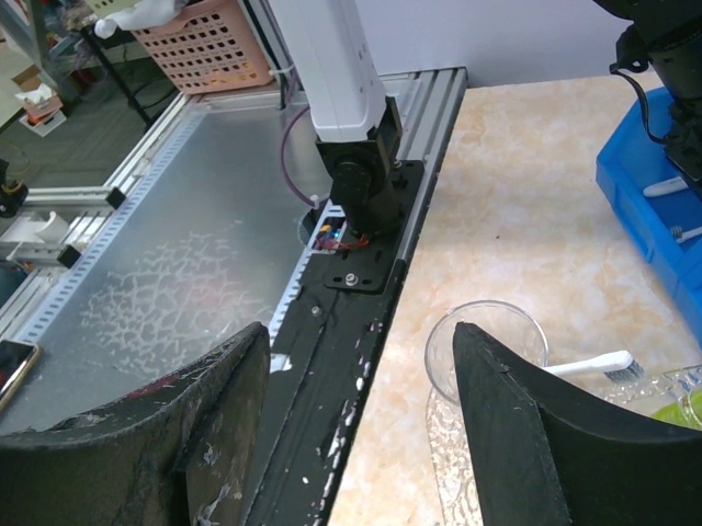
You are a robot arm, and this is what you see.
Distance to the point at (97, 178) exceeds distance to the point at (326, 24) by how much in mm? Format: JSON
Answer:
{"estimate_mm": 2206}
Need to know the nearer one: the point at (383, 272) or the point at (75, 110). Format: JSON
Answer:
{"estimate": "point at (383, 272)"}
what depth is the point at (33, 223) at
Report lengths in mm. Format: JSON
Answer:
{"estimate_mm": 812}
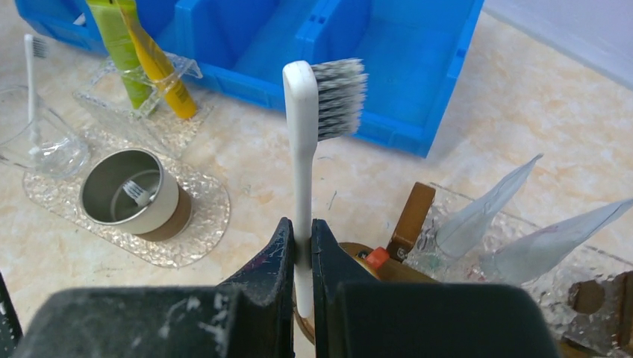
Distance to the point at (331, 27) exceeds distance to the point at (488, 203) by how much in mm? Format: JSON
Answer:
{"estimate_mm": 177}
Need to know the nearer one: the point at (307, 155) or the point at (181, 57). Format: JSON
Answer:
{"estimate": "point at (307, 155)"}
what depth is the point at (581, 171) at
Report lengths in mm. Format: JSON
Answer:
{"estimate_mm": 356}
